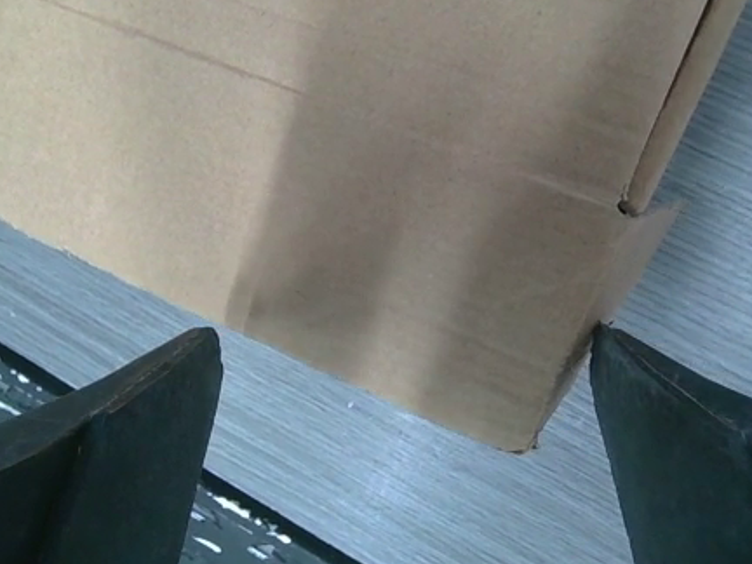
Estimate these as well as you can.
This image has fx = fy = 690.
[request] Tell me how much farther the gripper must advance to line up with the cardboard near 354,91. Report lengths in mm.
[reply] 26 millimeters
